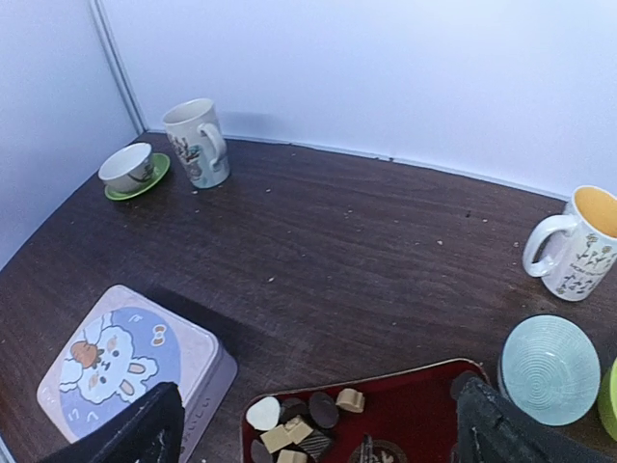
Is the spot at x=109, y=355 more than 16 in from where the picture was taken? No.
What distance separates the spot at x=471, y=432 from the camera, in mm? Somewhere near 75 mm.
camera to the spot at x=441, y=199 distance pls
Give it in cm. Somewhere near 47.1 cm.
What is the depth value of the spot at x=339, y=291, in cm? Around 38.1 cm.
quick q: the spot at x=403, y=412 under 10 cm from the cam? No.
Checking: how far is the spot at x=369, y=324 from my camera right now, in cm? Estimated at 34.6 cm.
